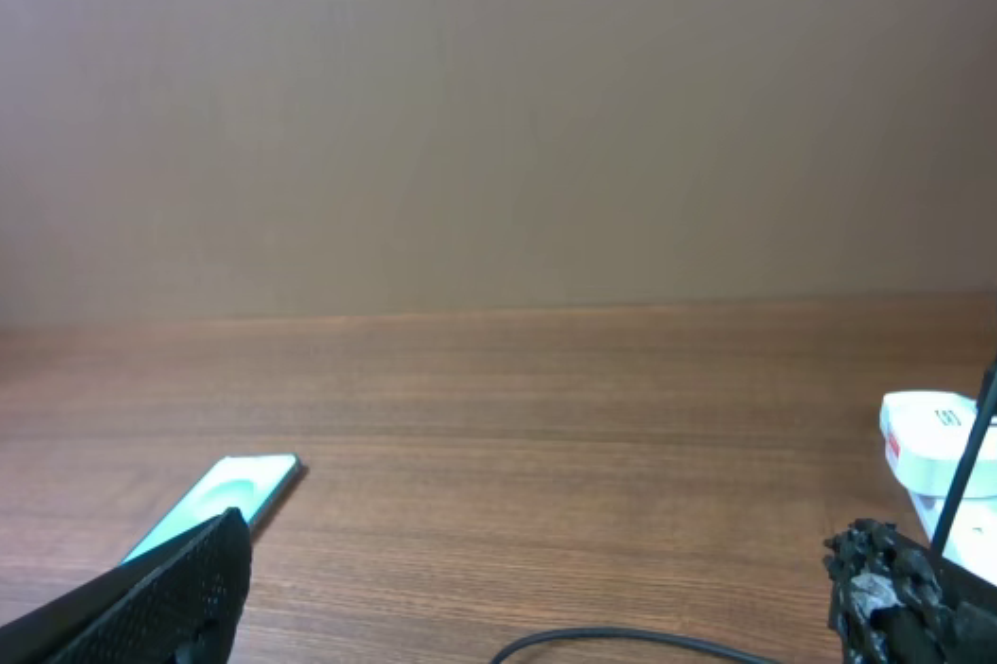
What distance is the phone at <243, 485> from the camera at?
It's about 41.9 cm away.
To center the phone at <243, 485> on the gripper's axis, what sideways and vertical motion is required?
The in-plane displacement from the gripper axis to the phone at <243, 485> amounts to 21.0 cm to the left and 20.5 cm down.
